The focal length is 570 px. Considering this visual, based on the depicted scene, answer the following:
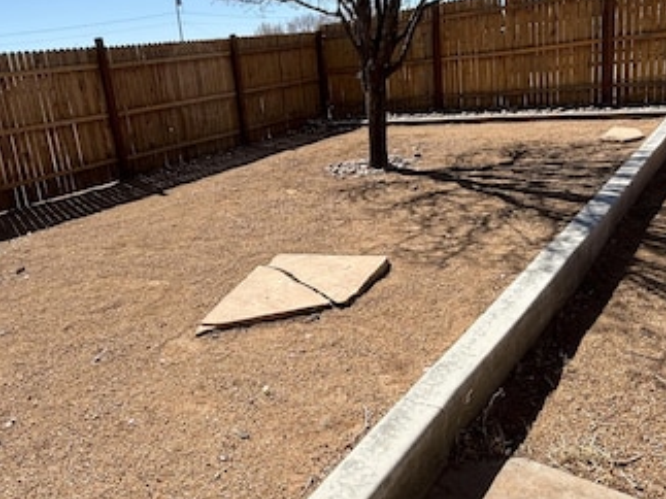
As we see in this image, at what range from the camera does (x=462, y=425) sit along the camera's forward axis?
7.84 feet

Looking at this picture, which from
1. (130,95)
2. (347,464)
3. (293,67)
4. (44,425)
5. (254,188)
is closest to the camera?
(347,464)

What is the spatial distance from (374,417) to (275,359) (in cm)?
69

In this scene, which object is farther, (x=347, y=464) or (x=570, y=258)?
(x=570, y=258)

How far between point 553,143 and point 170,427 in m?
6.90

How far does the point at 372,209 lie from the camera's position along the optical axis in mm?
5470

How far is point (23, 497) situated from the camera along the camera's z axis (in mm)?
2075

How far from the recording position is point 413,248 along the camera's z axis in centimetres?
436

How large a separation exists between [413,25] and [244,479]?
6.03 m

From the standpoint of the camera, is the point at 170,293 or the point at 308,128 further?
the point at 308,128

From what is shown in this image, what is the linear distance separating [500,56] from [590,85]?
5.32 ft

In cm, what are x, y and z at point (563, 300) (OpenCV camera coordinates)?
(126, 27, 342)

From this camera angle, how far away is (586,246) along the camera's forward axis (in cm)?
378

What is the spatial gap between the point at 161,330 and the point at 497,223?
280 cm

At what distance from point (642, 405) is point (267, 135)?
9.72m

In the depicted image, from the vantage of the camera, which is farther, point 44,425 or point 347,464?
point 44,425

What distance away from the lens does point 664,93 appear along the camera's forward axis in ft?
32.4

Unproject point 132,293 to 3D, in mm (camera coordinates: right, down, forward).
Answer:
(-1424, 308, 3915)

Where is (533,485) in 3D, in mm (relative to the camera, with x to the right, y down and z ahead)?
(675, 809, 2161)

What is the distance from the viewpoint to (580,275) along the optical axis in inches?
146

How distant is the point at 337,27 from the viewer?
488 inches

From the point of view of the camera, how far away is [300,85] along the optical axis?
12.1 meters

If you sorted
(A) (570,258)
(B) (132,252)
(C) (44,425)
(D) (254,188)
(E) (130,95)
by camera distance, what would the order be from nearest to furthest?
(C) (44,425), (A) (570,258), (B) (132,252), (D) (254,188), (E) (130,95)
